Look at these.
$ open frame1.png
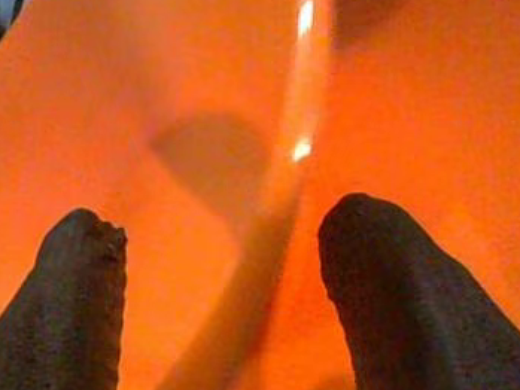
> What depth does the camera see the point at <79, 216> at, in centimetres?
9.5 centimeters.
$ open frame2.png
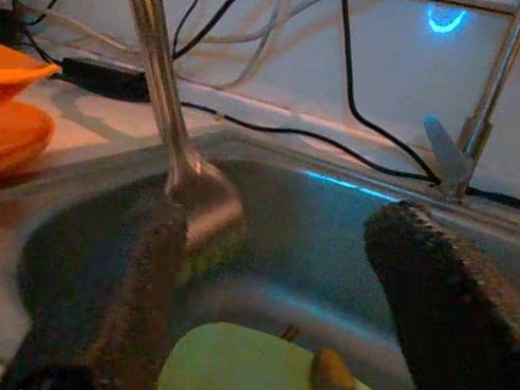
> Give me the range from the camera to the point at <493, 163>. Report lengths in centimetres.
48.3 centimeters.
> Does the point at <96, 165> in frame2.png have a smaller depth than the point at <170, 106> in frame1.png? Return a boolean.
False
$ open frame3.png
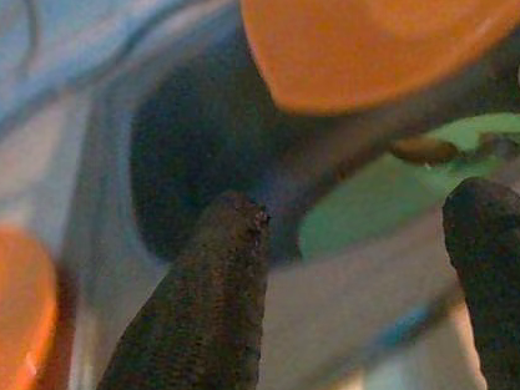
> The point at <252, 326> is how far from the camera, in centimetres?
8.1 centimeters.
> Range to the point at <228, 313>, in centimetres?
7.1 centimeters.
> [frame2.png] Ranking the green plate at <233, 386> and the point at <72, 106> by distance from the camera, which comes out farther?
The point at <72, 106>.
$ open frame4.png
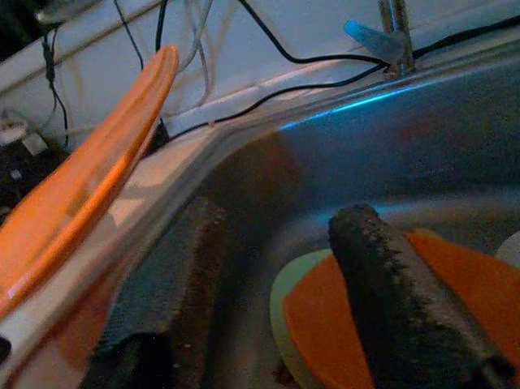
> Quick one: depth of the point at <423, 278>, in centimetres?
6.4 centimeters.
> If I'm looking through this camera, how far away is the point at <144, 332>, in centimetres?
5.6 centimeters.
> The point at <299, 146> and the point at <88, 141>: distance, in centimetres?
28.0 centimeters.
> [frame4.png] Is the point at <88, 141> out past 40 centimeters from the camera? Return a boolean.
False
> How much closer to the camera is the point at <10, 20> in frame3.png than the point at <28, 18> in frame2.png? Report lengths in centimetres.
16.9 centimeters.
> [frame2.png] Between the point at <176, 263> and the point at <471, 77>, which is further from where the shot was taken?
The point at <471, 77>.
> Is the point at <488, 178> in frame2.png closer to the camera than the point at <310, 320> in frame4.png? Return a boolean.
False
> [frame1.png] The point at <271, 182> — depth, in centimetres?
8.2 centimeters.
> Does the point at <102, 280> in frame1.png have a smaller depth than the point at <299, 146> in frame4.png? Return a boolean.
True
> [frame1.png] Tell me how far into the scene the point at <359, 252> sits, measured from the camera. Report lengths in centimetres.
8.9 centimeters.
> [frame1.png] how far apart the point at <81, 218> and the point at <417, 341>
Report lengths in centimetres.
5.4 centimeters.
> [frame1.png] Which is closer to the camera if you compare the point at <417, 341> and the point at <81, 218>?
The point at <417, 341>.
